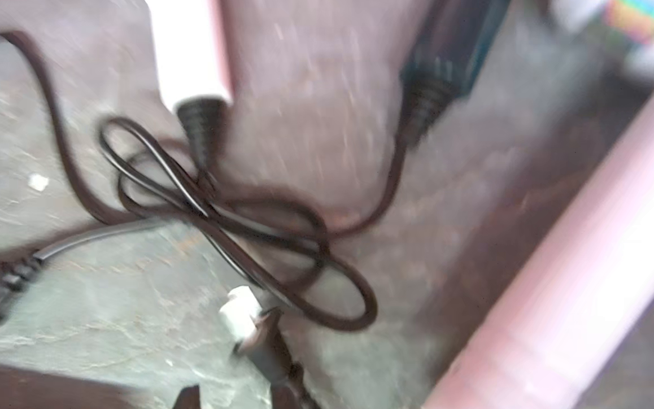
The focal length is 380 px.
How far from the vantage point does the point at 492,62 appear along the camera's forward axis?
8.44 inches

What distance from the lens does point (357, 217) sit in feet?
0.626

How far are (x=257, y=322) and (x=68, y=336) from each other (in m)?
0.094

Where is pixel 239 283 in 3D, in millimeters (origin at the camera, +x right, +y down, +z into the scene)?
(-42, 35, 177)

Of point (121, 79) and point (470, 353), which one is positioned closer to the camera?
point (470, 353)

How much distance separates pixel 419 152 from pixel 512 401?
10.2 centimetres

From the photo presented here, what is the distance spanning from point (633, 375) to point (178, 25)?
240mm

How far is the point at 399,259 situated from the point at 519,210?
0.193 feet

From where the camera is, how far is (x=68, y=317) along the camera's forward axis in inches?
6.41

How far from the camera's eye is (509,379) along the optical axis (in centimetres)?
14.9

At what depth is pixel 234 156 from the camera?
189mm

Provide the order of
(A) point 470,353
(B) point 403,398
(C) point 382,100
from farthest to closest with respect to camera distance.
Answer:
(C) point 382,100 > (B) point 403,398 > (A) point 470,353

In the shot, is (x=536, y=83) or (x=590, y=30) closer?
(x=590, y=30)

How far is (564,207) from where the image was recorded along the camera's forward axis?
203 millimetres

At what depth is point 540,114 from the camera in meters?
0.212

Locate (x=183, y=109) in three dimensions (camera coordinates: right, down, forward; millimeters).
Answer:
(-67, -42, 168)

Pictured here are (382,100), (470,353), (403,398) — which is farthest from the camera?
(382,100)

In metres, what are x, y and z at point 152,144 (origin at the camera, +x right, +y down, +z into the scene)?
(-0.081, -0.026, 0.163)

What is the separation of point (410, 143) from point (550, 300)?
0.076 m

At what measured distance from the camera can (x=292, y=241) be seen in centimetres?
17.4

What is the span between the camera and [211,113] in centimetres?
17.0

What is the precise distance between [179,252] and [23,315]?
0.083 metres

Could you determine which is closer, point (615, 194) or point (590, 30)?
point (615, 194)
